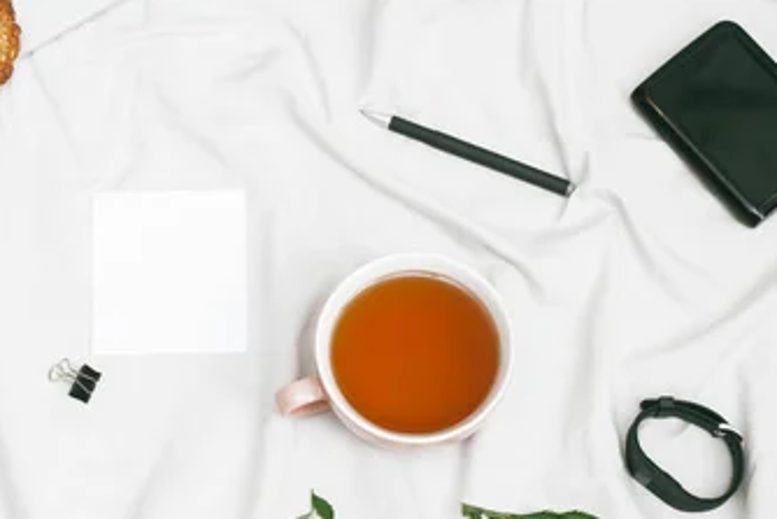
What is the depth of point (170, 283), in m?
0.747
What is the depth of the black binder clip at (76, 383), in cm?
72.0
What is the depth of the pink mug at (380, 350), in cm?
67.4
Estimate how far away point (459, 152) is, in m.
0.755
